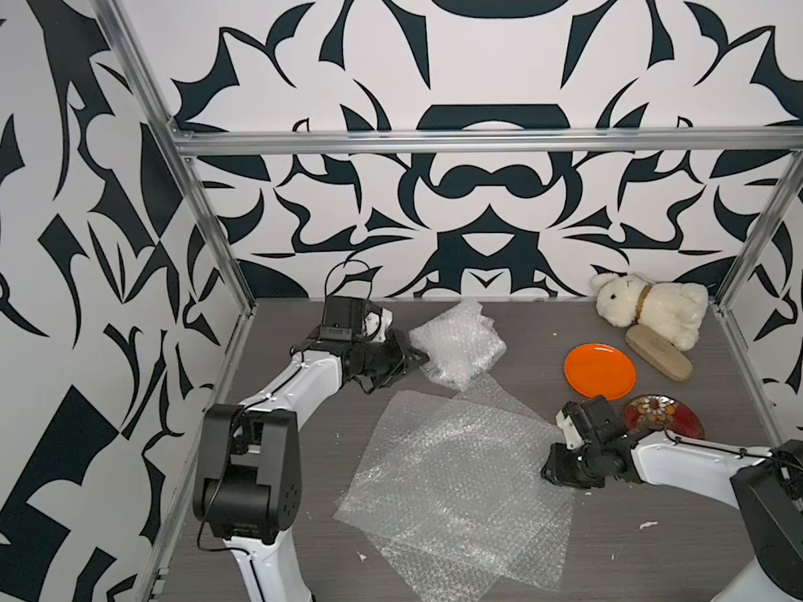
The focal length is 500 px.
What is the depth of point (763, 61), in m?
0.85
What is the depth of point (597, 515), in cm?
88.6
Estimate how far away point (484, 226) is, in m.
1.11
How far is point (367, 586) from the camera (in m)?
0.84
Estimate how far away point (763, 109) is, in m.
0.92
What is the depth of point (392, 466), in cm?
94.1
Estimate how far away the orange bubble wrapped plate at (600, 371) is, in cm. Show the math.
Real span ≈ 15.3 cm
Endpoints: (564, 371), (635, 371)
Span in pixels = 635 - 564 = 71 px
Depth = focal length · real span / span in pixels = 500 · 15.3 / 71 = 107.7 cm
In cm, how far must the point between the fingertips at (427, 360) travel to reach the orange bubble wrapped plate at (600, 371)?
39.1
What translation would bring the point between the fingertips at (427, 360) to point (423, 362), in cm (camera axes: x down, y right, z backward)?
0.3, -0.7, 2.5
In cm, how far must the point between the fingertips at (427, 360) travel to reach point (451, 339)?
6.0
